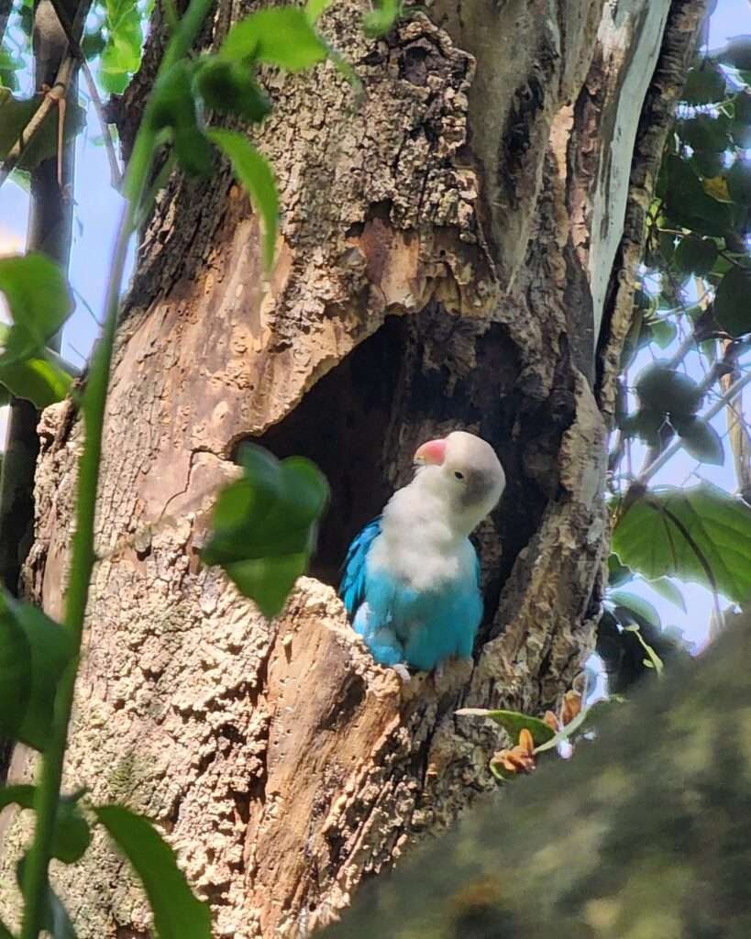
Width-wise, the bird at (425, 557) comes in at 5.5 centimeters.
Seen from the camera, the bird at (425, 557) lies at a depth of 75.7 centimeters.
